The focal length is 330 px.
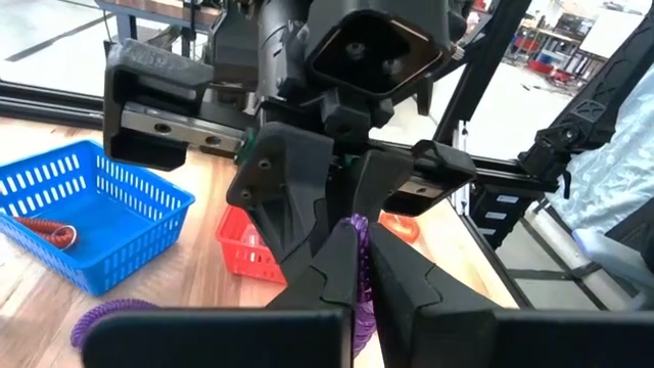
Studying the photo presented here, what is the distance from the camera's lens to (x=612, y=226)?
181.4 centimetres

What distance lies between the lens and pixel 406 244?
0.289 ft

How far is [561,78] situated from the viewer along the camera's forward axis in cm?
382.6

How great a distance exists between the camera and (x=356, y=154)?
16.5 centimetres

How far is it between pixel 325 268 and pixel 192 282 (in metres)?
0.275

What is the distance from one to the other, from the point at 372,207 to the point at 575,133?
0.624m

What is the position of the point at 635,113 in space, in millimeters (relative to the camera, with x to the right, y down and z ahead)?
(1734, -415, 1856)

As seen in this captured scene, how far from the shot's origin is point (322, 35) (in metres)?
0.127

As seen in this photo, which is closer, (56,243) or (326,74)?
(326,74)

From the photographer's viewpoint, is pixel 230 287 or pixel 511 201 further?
pixel 511 201

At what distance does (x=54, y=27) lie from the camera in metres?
2.547

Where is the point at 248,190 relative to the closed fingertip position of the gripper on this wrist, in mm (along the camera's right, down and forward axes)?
(-46, -18, 39)

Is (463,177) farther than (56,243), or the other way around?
(56,243)

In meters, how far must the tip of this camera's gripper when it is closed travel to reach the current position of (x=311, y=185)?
0.038

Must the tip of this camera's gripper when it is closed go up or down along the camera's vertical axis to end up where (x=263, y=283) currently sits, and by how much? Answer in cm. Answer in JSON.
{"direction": "down", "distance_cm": 7.6}

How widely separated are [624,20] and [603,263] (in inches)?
151.93

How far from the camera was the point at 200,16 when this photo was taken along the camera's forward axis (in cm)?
149.1

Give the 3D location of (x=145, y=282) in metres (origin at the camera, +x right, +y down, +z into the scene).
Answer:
(-0.165, 0.086, 0.297)

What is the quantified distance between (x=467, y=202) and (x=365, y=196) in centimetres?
42.4

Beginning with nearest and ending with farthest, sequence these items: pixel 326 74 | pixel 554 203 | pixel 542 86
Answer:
pixel 326 74 → pixel 554 203 → pixel 542 86

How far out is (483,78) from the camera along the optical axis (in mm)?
520

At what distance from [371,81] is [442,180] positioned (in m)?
0.077

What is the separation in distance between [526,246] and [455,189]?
6.692ft

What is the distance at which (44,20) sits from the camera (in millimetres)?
2603

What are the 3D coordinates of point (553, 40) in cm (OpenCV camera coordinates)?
(259.1, -169.7, 378.1)

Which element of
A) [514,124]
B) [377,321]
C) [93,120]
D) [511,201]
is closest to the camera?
[377,321]

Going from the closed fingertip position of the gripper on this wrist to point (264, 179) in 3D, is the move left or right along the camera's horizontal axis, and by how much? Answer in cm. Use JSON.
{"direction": "left", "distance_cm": 3.8}
